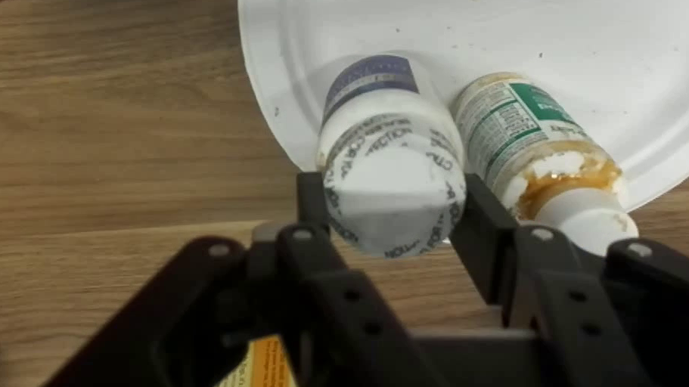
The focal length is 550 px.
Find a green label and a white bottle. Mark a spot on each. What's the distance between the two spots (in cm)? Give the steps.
Green label: pixel (547, 109), depth ~ 20.6 cm
White bottle: pixel (389, 147), depth ~ 15.1 cm
Offset across the image ~ 7.0 cm
Depth offset = 20.6 - 15.1 = 5.5 cm
Distance = sqrt(offset across the image**2 + depth offset**2) = sqrt(7.0**2 + 5.5**2) = 8.9 cm
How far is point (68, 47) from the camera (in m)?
0.24
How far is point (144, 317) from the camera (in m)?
0.10
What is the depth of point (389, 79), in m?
0.19
